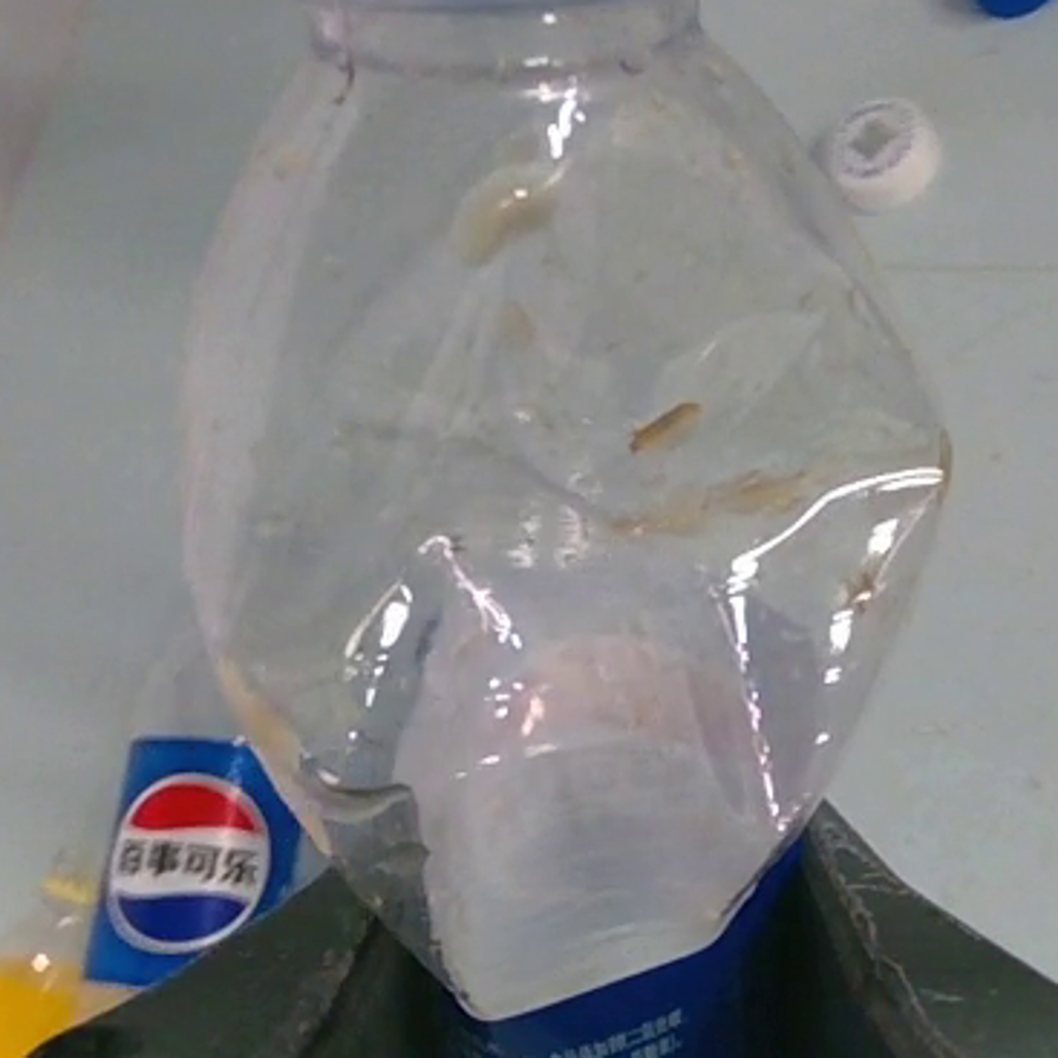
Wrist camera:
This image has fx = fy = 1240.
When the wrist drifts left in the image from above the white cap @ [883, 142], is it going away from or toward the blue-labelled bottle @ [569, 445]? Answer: Toward.
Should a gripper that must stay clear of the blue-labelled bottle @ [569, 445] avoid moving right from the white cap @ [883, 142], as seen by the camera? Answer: No.
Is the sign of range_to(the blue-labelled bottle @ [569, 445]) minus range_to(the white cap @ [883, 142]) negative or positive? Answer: Negative.
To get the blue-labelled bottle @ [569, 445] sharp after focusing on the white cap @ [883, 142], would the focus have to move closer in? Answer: Yes.
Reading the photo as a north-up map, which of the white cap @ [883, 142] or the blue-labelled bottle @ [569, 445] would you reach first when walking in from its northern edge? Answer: The white cap.
